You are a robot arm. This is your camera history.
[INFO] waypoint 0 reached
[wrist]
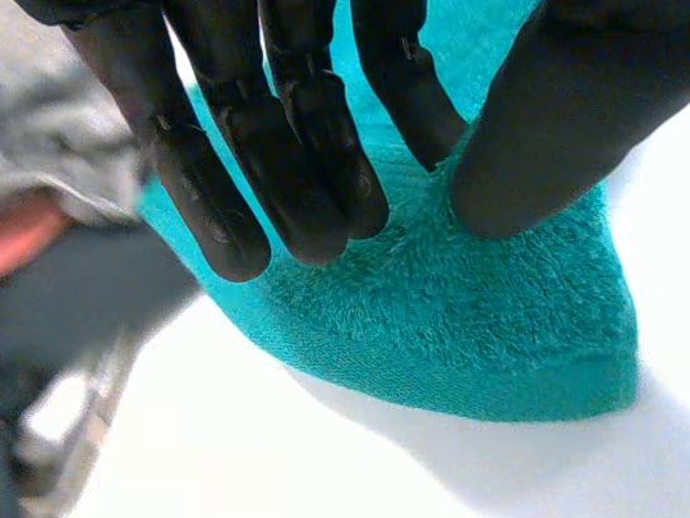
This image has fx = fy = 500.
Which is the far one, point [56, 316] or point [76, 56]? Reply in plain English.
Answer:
Of point [56, 316] and point [76, 56], the camera is farther from point [76, 56].
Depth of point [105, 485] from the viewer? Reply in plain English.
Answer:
The distance between the lens and point [105, 485] is 0.255 m.
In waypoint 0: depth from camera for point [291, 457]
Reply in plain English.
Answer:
From the lens, point [291, 457] is about 0.214 m away.
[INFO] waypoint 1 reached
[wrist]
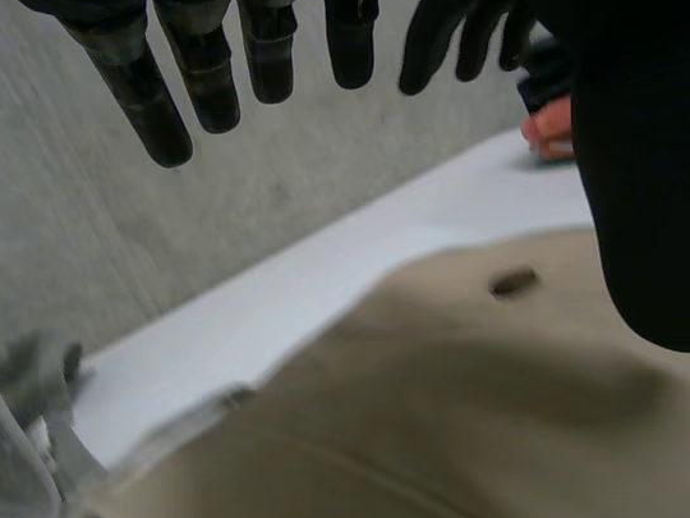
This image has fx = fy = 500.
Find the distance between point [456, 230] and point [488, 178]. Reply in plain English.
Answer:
Point [456, 230] and point [488, 178] are 0.171 m apart.
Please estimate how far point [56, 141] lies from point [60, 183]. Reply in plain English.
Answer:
Point [60, 183] lies at a distance from point [56, 141] of about 0.044 m.
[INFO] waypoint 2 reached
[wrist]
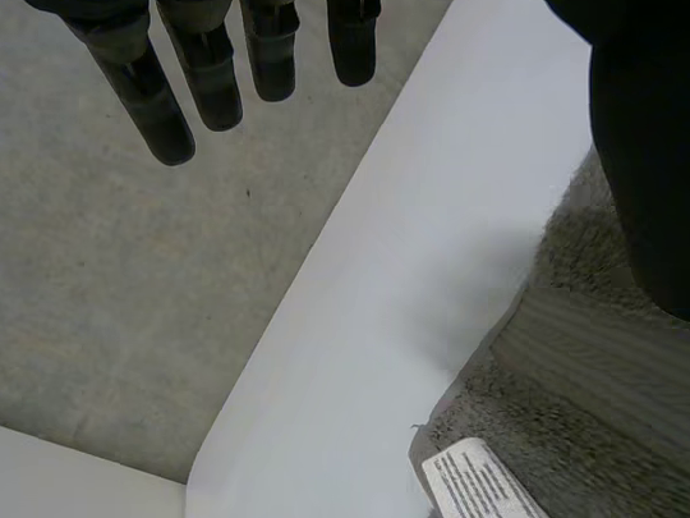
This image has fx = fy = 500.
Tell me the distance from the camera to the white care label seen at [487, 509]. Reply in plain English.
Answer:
The photo places the white care label seen at [487, 509] at a depth of 0.153 m.
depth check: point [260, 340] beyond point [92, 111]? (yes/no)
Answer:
Yes.
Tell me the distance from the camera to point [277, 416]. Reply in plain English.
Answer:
The distance from the camera to point [277, 416] comes out to 0.437 m.
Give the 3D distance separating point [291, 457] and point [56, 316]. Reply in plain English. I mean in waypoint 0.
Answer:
The vector from point [291, 457] to point [56, 316] has a length of 0.173 m.
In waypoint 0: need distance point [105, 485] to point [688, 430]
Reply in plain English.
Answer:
The segment joining point [105, 485] and point [688, 430] has a length of 0.260 m.
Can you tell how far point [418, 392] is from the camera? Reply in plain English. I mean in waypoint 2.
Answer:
From the lens, point [418, 392] is about 0.267 m away.
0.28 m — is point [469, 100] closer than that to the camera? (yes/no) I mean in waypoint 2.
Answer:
No.
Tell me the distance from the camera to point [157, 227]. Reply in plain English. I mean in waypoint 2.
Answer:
Along the camera's viewing axis, point [157, 227] is 0.580 m out.
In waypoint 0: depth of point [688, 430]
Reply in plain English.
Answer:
Relative to the camera, point [688, 430] sits at a depth of 0.156 m.
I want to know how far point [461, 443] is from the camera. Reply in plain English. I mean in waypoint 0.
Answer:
In camera coordinates, point [461, 443] has a depth of 0.181 m.
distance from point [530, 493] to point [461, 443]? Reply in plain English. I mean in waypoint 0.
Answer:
Point [530, 493] and point [461, 443] are 0.028 m apart.
